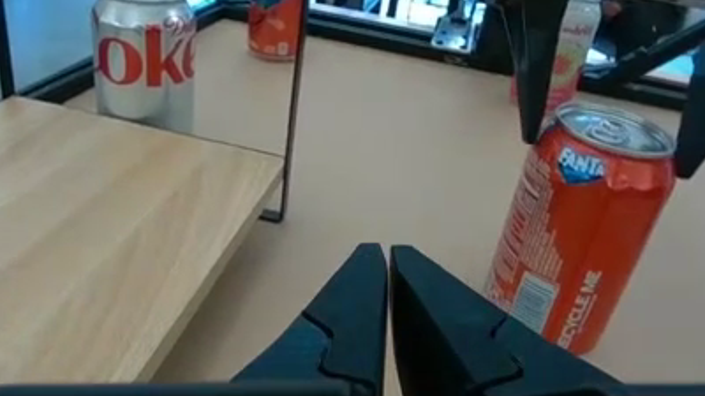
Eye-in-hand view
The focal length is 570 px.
From the viewpoint of this photo, the spot at pixel (556, 229) is 27.6 centimeters away.
Measured from the camera, the closer of the spot at pixel (563, 370) and the spot at pixel (355, 176) is the spot at pixel (563, 370).
Of the spot at pixel (457, 366) and the spot at pixel (480, 11), the one in front from the camera's view is the spot at pixel (457, 366).
The estimated depth of the spot at pixel (504, 242) from the camera is 31.0 centimeters.
From the lens, the spot at pixel (85, 217) is about 27.5 centimeters away.
Straight-line distance, the spot at pixel (355, 176) to the spot at pixel (556, 229): 21.2 centimeters.
The estimated distance from the spot at pixel (480, 11) to the spot at pixel (504, 242) is 53.0 centimeters.
